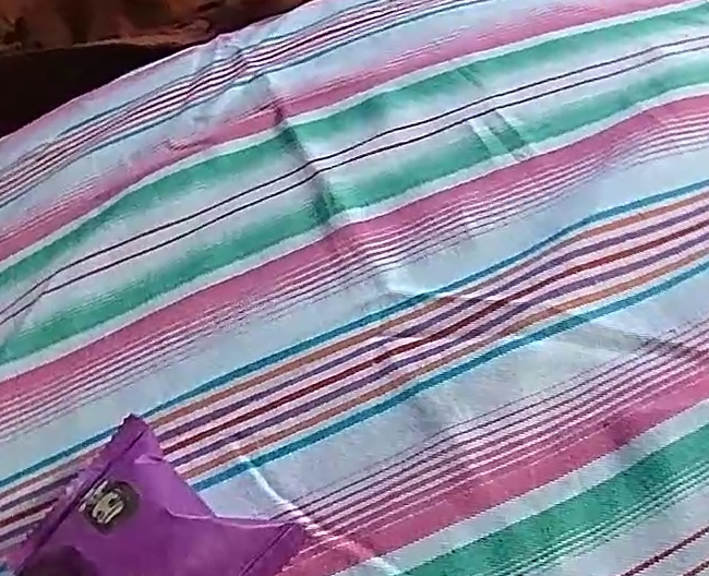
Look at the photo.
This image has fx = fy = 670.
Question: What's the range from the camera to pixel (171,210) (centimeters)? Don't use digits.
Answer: Twenty-six centimetres

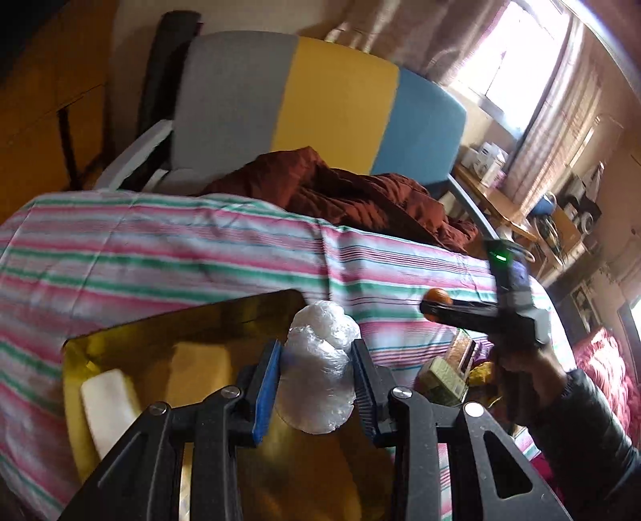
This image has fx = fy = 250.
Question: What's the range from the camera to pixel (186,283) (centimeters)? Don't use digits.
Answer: Twenty-eight centimetres

